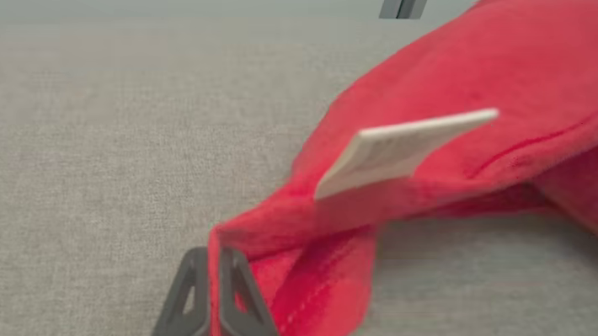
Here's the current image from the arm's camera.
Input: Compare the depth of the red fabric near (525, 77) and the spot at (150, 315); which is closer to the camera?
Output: the spot at (150, 315)
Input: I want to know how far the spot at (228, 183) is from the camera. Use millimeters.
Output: 167 mm
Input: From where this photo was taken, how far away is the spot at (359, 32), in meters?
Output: 0.323 m
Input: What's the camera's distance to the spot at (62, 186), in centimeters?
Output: 15.1 cm
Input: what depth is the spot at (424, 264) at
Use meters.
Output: 0.151 m
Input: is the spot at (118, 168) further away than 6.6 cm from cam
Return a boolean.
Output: true
